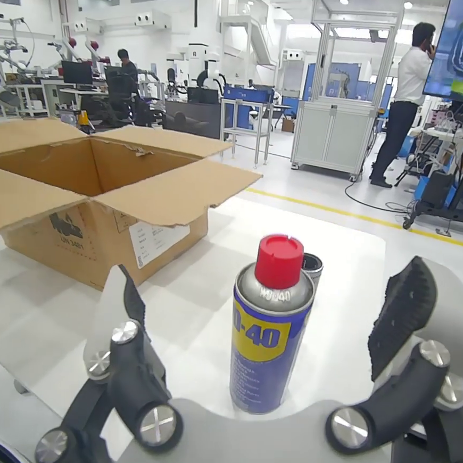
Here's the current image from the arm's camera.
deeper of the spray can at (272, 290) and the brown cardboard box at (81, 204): the brown cardboard box
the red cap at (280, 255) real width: 3.1cm
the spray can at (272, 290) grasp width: 5.7cm
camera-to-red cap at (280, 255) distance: 17.2cm
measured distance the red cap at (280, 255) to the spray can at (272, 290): 2.8cm
